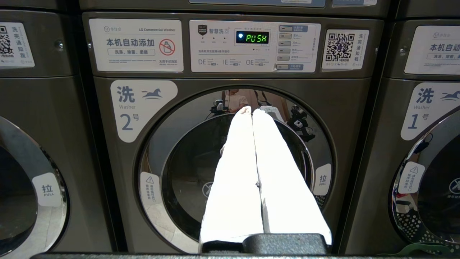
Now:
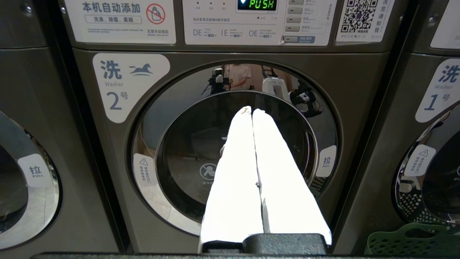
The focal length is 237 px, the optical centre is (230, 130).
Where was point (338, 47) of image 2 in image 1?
[324, 73]
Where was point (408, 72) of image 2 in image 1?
[389, 95]
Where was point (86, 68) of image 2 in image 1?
[104, 93]
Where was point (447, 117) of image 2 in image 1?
[432, 137]
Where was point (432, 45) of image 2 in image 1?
[405, 71]
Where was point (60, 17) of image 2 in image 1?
[86, 52]
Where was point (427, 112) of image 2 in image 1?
[411, 130]
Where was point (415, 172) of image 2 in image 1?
[409, 189]
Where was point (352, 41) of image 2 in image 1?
[336, 68]
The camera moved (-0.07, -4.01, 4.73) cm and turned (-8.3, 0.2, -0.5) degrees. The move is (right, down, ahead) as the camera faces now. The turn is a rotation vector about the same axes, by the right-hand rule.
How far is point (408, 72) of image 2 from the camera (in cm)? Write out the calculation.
Match in image 1: (389, 95)
Lens distortion: small
Corrected for the turn = (389, 95) rotated by (8.3, -0.2, 0.5) degrees = (393, 60)
Shift in x = 393 - 408 = -15 px
Pixels from centre = 393 - 230 = 163 px
Depth = (focal length × move right - pixels from centre × move ahead) / shift = (237 × (-0.07) - 163 × 4.73) / (-15) = (-16.59 - 770.99) / (-15) = -787.58 / (-15) = 52.5 cm
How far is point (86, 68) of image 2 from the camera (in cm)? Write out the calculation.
Match in image 1: (104, 93)
Lens distortion: small
Corrected for the turn = (104, 93) rotated by (8.3, -0.2, 0.5) degrees = (99, 55)
Shift in x = 99 - 86 = 13 px
Pixels from centre = 99 - 230 = -131 px
Depth = (focal length × move right - pixels from centre × move ahead) / shift = (237 × (-0.07) - (-131) × 4.73) / 13 = (-16.59 - (-619.63)) / 13 = 603.04 / 13 = 46.4 cm
